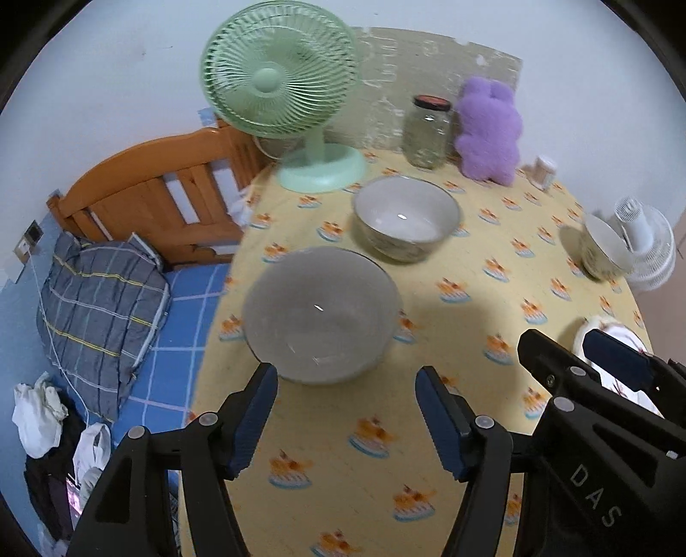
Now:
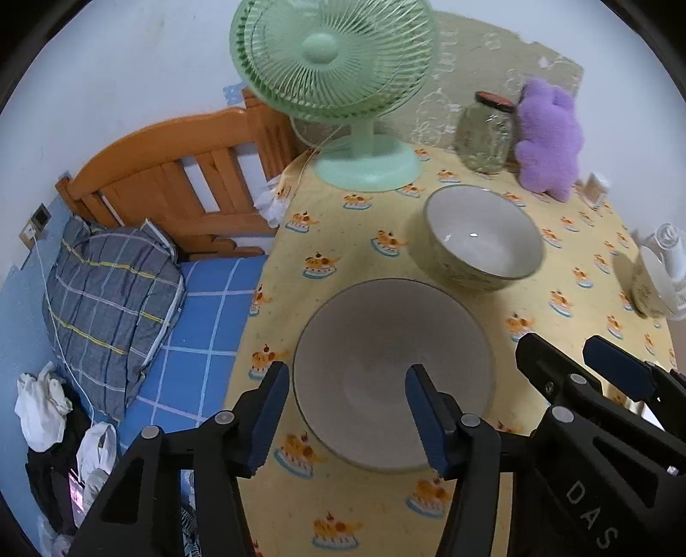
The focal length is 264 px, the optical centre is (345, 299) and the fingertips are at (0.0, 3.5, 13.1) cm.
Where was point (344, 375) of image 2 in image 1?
[287, 332]
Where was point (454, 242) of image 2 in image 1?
[380, 221]
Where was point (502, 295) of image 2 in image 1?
[432, 265]
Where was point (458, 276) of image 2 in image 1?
[382, 246]
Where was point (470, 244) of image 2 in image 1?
[395, 221]
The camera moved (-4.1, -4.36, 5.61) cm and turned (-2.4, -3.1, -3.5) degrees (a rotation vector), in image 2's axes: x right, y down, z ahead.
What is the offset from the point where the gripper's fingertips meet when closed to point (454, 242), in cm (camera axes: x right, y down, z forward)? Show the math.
In image 1: (380, 221)
Lens distortion: too large to triangulate
Depth by eye ~ 25.9 cm
Right of the camera ~ 11.5 cm
Down from the camera ~ -6.0 cm
Offset = (right, down, depth) - fingertips = (11.5, -6.0, 25.9) - (0.0, 3.5, 13.1) = (11.5, -9.5, 12.8) cm
Is that point where the fingertips would close? no
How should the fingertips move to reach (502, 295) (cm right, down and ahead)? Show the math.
In image 1: (432, 265)
Lens distortion: too large to triangulate
Depth by eye ~ 25.2 cm
Right of the camera ~ 17.2 cm
Down from the camera ~ -0.4 cm
Offset = (right, down, depth) - fingertips = (17.2, -0.4, 25.2) - (0.0, 3.5, 13.1) = (17.2, -3.9, 12.1) cm
Is that point where the fingertips would close? no
